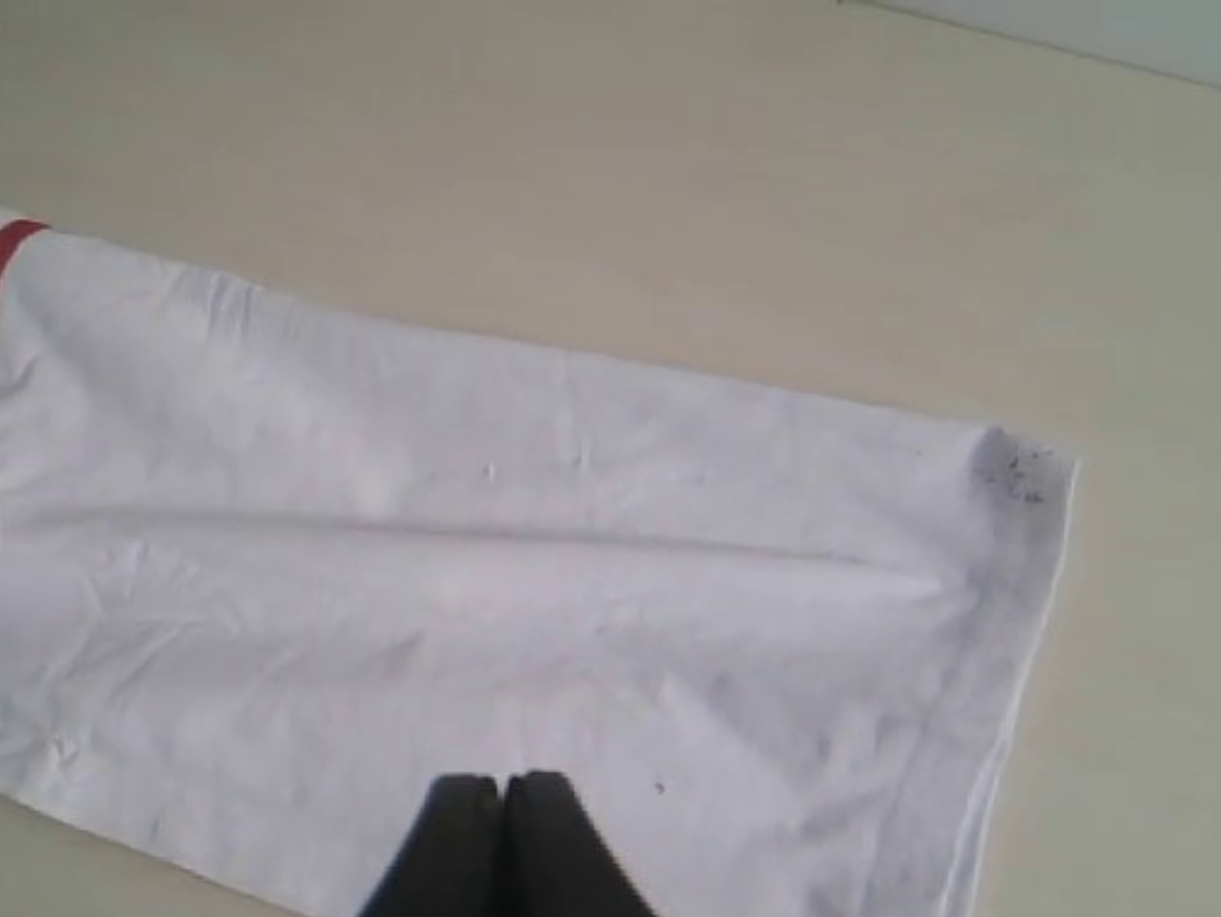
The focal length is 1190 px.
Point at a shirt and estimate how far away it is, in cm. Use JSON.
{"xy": [450, 580], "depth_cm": 42.3}
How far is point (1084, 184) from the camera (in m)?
0.455
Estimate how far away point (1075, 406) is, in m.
0.420
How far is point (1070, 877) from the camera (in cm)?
36.3
